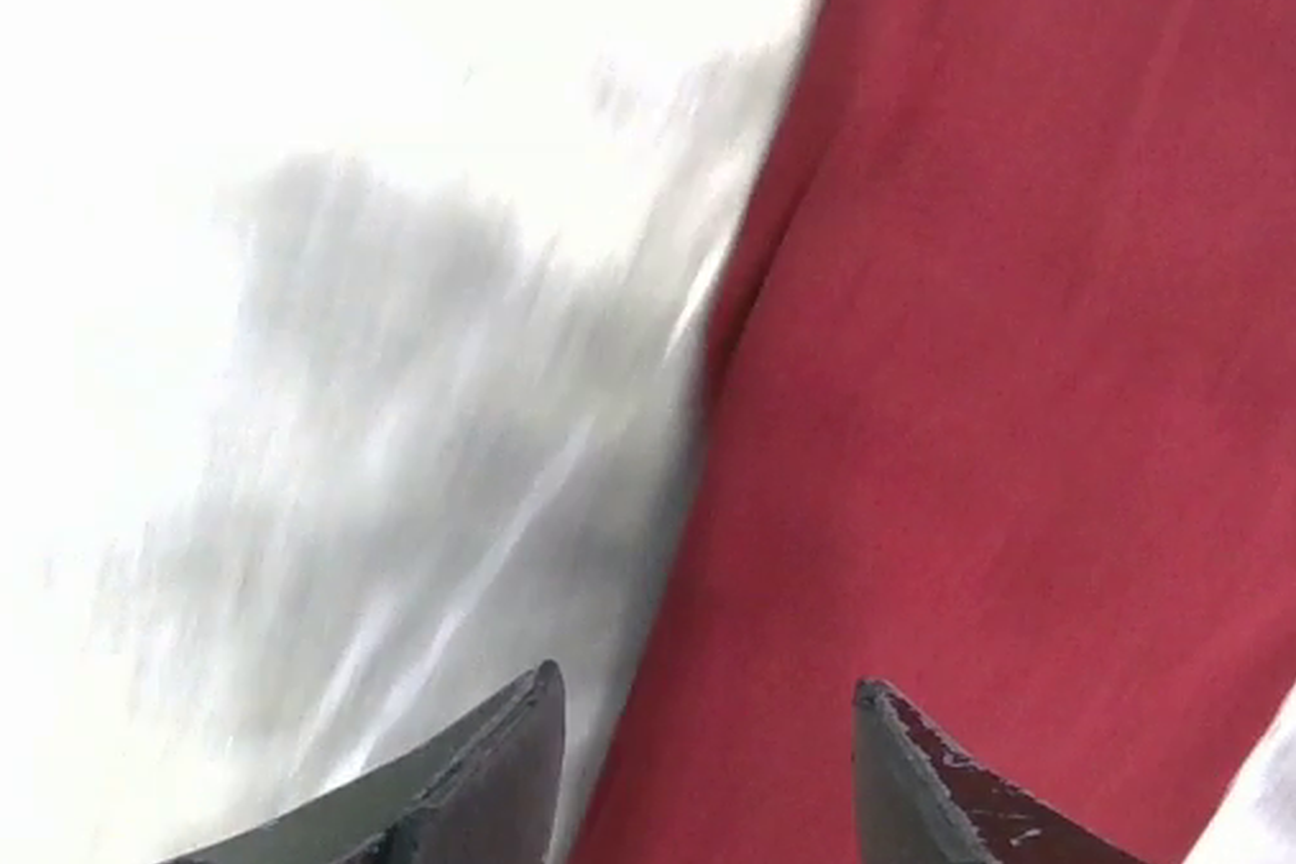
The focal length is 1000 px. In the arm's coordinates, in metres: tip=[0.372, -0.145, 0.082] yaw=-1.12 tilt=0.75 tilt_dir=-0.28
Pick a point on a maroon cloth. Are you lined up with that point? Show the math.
Maroon cloth: pixel (1110, 246)
Spot straight below the gripper: (543, 566)
Error right in the image ≈ 0.149 m
Error up in the image ≈ 0.061 m
Image right, in the arm's axes = (cos(yaw), sin(yaw)) = (cos(-1.12), sin(-1.12)) = (0.436, -0.900)
Image up, in the arm's axes = (-sin(yaw), cos(yaw)) = (0.900, 0.436)
Move = error right × image right + error up × image up = 0.149 × (0.436, -0.900) + 0.061 × (0.900, 0.436) = (0.120, -0.108) m
Goal = tip + move = (0.372, -0.145) + (0.120, -0.108) = (0.492, -0.253) m
Length of the move = √(0.120² + (-0.108)²) = 0.161 m
Lined up (within 0.02 m)? 0.161 ≥ 0.02, so no
